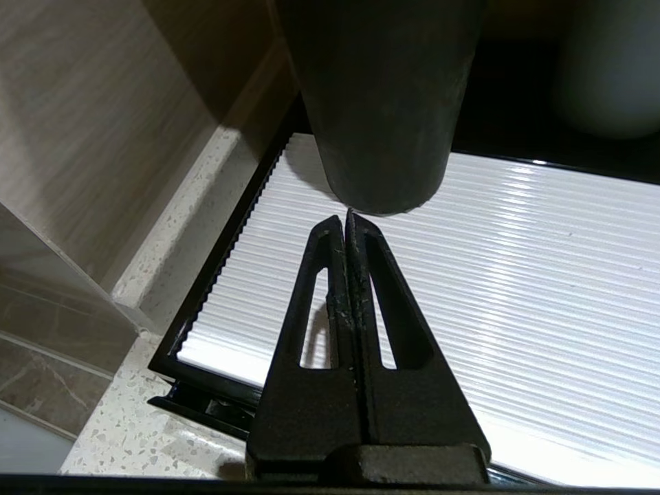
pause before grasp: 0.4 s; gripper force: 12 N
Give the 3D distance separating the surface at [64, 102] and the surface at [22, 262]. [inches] 4.0 inches.
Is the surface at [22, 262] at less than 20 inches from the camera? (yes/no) Yes.
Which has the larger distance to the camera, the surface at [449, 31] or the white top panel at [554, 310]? The white top panel at [554, 310].
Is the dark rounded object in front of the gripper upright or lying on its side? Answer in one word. Upright
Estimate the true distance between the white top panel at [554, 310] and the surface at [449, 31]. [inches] 4.5 inches.
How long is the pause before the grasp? The pause before the grasp is 0.4 s.
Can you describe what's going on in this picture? A black gripper points toward a white ridged surface with a dark frame, which sits on a speckled pale counter. A dark, rounded object stands on the ridged surface just beyond the gripper's tips, and a paler rounded object is in the shadows at the upper right. A wood-look panel and some brownish tiles are visible on the left.
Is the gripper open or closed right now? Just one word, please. Closed
